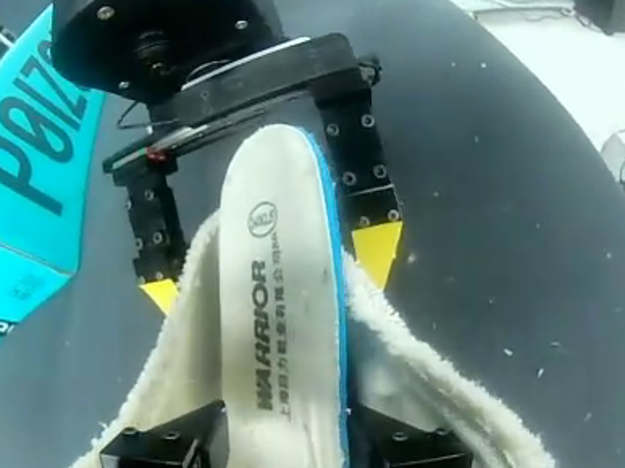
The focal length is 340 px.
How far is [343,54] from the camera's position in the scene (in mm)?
114

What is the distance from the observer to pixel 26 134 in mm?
221

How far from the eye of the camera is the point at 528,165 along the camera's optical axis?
0.157 meters

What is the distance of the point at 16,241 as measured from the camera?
18.5 cm

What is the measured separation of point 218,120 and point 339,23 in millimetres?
203

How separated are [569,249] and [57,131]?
419mm

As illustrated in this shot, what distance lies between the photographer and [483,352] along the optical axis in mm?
128

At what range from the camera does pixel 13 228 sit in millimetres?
185

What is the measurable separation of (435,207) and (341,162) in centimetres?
6.4

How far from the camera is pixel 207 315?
0.396 feet

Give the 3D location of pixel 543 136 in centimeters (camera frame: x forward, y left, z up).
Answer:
(16.2, -13.5, 6.2)

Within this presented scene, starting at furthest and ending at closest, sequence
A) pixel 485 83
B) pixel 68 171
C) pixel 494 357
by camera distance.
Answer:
1. pixel 68 171
2. pixel 485 83
3. pixel 494 357

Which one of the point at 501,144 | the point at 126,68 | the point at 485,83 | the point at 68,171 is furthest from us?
the point at 68,171

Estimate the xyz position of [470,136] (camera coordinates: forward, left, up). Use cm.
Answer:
(17.5, -9.0, 5.8)

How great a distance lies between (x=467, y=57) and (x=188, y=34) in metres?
0.193

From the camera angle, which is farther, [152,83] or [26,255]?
[26,255]

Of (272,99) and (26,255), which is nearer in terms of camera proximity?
(272,99)

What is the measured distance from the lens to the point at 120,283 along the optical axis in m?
0.213

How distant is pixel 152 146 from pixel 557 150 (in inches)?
8.43

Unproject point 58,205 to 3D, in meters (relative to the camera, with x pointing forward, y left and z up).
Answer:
(0.242, 0.222, 0.034)

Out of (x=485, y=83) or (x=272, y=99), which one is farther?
(x=485, y=83)

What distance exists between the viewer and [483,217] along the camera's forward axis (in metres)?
0.154

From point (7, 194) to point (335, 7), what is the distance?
0.329 meters
